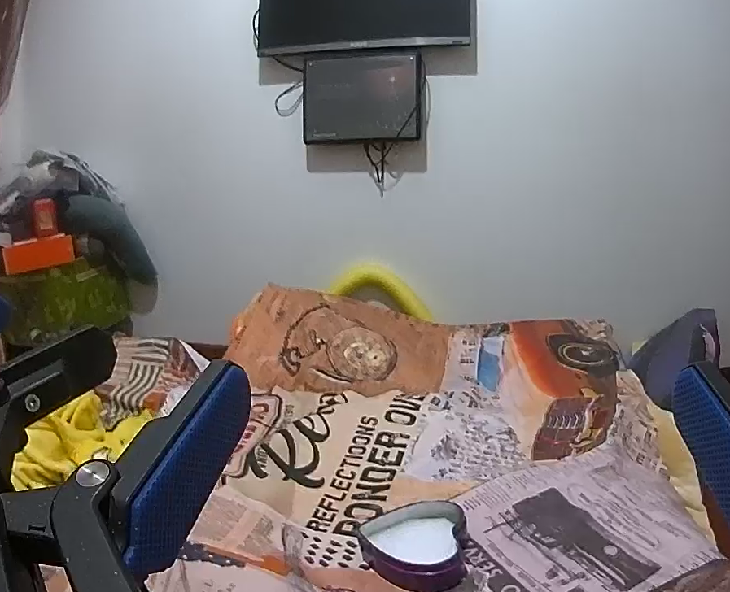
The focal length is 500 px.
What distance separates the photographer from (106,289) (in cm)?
179.6

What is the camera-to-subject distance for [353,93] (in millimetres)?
1533

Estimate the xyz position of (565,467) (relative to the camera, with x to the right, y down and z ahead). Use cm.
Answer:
(22.6, 21.1, 53.8)

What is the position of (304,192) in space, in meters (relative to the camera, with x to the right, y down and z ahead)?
(-0.216, -0.357, 1.736)

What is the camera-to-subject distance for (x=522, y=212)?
5.277ft

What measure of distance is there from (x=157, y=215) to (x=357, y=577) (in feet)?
5.811

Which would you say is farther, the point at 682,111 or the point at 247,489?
the point at 682,111

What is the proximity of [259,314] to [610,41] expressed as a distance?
55.35 inches

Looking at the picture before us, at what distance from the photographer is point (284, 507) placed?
50.2cm

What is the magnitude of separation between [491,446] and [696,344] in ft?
3.858

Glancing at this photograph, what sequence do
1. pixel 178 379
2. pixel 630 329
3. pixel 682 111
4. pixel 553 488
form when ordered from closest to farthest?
pixel 553 488
pixel 178 379
pixel 682 111
pixel 630 329

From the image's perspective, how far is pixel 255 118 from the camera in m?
1.698

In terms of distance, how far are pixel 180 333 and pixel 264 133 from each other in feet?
2.906

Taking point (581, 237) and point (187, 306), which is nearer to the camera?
point (581, 237)

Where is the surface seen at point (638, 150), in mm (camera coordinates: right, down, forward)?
(918, -483, 1467)

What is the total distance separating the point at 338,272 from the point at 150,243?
799mm

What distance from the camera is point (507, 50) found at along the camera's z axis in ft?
4.806

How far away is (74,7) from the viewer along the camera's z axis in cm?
172.1

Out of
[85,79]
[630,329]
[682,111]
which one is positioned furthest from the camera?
[85,79]

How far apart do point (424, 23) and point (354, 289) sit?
36.63 inches

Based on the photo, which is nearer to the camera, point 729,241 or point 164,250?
point 729,241

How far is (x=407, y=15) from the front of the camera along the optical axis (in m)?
1.436

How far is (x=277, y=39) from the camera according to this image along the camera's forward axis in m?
1.535
